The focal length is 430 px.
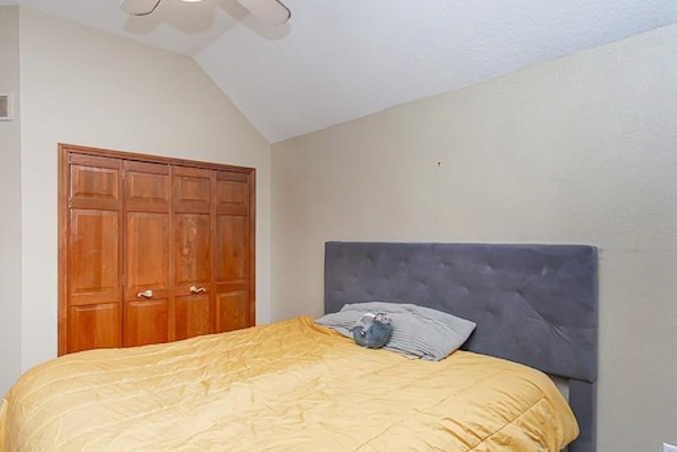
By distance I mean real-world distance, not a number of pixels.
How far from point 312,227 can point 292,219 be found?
11.2 inches

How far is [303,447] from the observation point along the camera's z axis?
126cm

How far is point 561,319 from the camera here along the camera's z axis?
2088mm

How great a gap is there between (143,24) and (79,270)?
179 cm

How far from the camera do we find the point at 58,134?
9.62ft

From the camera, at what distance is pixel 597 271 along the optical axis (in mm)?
2022

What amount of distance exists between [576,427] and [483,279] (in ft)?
2.71

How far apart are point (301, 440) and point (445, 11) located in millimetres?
2136

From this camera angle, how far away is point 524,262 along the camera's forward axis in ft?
7.30

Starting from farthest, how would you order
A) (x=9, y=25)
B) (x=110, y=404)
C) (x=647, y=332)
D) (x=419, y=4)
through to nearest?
(x=9, y=25)
(x=419, y=4)
(x=647, y=332)
(x=110, y=404)

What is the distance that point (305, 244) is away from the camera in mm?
3710

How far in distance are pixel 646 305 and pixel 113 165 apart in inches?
133

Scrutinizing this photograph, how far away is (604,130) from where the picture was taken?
2.04 m

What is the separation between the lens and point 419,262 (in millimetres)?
2712

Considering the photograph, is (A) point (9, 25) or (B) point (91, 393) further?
(A) point (9, 25)

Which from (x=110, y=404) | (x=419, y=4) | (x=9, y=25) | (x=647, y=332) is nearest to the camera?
(x=110, y=404)

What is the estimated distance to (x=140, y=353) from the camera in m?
2.29

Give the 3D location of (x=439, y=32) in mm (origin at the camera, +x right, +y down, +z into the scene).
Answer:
(551, -1058, 2382)

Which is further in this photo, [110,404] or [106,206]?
[106,206]

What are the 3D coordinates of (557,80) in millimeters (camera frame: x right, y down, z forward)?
(1112, -736, 2206)

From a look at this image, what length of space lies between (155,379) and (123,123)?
6.86 ft

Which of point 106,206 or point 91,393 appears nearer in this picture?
point 91,393

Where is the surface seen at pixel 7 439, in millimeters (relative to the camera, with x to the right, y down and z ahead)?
(-1373, 885, 1723)
